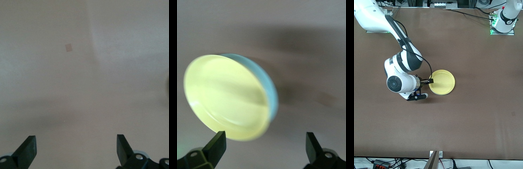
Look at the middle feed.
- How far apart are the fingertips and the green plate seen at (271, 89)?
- Estimated at 10.1 centimeters.
